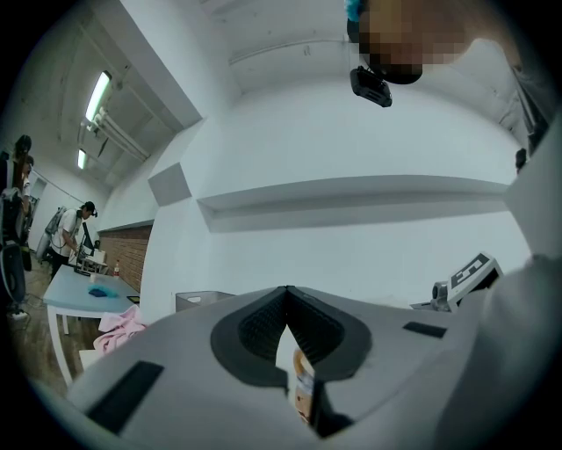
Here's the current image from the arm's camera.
**Question:** How far away does point 235,164 sit from the point where this was shot? Roughly is fine.
**Answer:** About 67 centimetres.

**Question:** Guess how far the long horizontal ledge @ 351,190 is from the lens. Roughly is fine. Don't guess: give 'can't see it' if it isn't shown.
**Answer:** About 55 centimetres.

